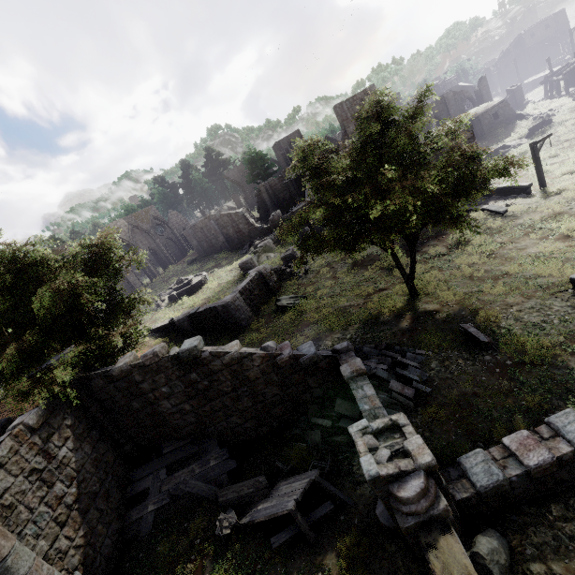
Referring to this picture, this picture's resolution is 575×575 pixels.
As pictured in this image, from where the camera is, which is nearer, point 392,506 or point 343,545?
point 392,506

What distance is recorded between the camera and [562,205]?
56.2 feet

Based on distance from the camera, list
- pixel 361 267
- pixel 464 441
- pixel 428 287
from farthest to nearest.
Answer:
pixel 361 267 → pixel 428 287 → pixel 464 441

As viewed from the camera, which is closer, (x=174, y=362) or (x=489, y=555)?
(x=489, y=555)

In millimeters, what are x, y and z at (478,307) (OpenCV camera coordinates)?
(8366, 893, 13229)

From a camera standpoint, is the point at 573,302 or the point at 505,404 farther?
the point at 573,302

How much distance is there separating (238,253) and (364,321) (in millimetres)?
27338

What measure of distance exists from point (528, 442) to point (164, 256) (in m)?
49.4

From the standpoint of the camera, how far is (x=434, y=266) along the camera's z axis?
60.4ft

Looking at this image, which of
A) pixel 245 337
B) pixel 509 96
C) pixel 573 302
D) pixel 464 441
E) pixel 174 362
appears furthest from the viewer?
pixel 509 96

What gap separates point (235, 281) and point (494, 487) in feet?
87.7

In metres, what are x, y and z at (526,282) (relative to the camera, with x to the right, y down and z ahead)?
(10.83, -0.22, 13.66)

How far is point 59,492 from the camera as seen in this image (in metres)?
8.51

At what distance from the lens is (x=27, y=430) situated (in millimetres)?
8528

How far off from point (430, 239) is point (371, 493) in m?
17.1

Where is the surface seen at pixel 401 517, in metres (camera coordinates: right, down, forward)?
(2.19, 4.45, 5.74)

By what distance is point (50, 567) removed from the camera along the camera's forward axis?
7.03 meters

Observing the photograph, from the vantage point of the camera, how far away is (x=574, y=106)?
106ft

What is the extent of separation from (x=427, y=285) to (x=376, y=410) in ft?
35.2

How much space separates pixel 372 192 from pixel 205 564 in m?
13.0

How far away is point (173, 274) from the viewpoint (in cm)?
4292

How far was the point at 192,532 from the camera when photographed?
9.06 m

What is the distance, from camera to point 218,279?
3352 cm
